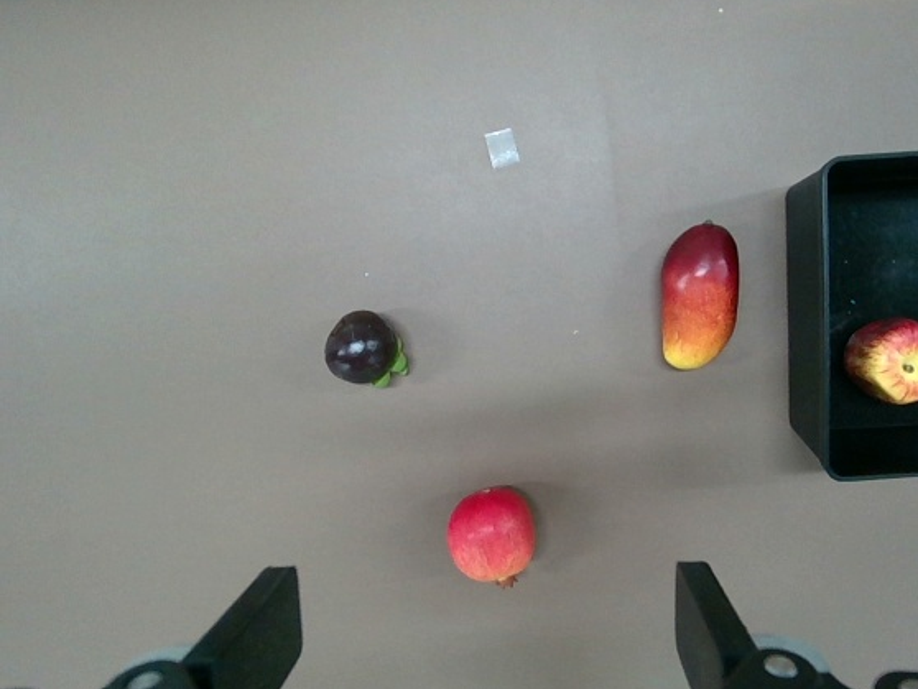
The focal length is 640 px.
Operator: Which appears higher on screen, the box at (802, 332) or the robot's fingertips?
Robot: The box at (802, 332)
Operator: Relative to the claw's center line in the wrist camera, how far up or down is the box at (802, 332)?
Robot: 1.3 inches up
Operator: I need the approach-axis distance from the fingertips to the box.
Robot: 14.6 inches
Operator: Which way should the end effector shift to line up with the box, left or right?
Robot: Right
